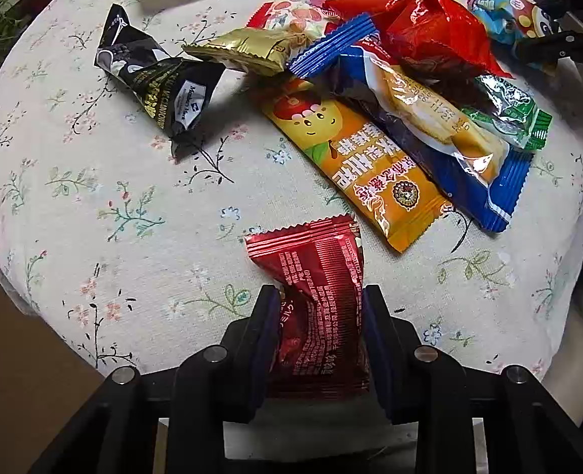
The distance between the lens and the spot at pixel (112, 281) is 139 mm.
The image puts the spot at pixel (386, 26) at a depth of 143 mm.
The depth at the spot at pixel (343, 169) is 140 mm.
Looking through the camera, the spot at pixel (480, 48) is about 118 mm away.
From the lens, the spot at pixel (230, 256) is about 142 mm away.
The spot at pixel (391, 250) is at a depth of 135 mm.
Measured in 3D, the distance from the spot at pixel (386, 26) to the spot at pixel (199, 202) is 143 mm.
